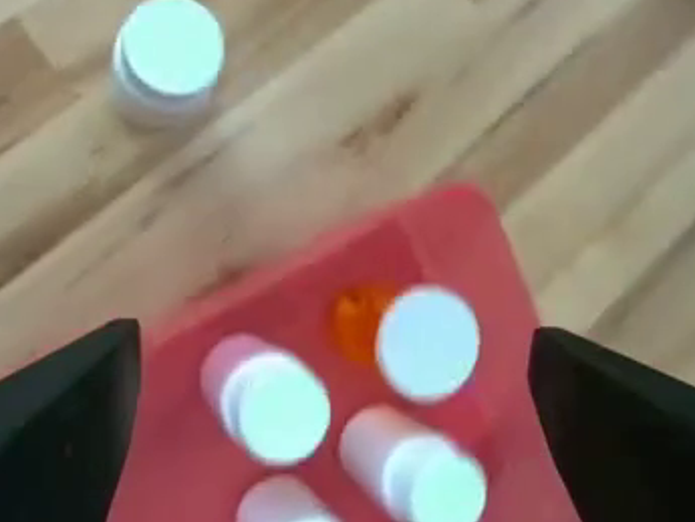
- point x=470, y=379 z distance from camera: 36.1 centimetres.
- measured depth of point x=645, y=182: 40.4 centimetres.
- point x=663, y=275 distance from point x=657, y=297: 1.4 centimetres.
